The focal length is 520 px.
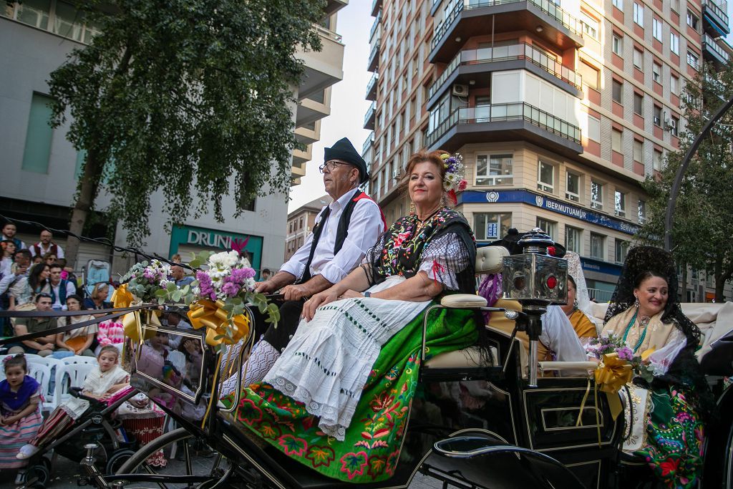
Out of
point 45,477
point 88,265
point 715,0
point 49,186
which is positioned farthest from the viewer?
point 715,0

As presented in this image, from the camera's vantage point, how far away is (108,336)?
5.62 metres

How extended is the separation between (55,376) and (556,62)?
2282 centimetres

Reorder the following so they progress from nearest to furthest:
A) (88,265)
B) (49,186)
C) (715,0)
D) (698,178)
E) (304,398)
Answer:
1. (304,398)
2. (88,265)
3. (49,186)
4. (698,178)
5. (715,0)

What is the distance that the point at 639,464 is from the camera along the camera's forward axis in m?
3.14

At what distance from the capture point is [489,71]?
2164 cm

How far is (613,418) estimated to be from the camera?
2.94 m

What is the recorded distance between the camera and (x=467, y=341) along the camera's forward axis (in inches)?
102

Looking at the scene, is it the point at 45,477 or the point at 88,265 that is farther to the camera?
the point at 88,265

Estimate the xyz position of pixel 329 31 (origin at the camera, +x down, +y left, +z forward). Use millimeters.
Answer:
(-8429, 1462, 20578)

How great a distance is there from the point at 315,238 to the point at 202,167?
8374 millimetres

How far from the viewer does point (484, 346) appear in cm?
266

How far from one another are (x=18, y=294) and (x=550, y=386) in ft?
22.4

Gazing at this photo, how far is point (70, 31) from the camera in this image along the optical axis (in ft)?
49.9

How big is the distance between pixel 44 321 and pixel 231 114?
5.92 m

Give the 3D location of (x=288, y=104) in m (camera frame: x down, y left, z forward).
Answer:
(-4.92, 2.75, 18.19)

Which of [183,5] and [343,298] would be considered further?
[183,5]

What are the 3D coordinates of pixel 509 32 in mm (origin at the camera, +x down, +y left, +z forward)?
(-9172, -6182, 22469)

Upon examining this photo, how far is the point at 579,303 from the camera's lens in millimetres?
4270

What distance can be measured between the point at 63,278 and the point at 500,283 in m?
6.56

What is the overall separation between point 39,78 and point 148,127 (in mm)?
6852

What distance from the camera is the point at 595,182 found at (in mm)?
24250
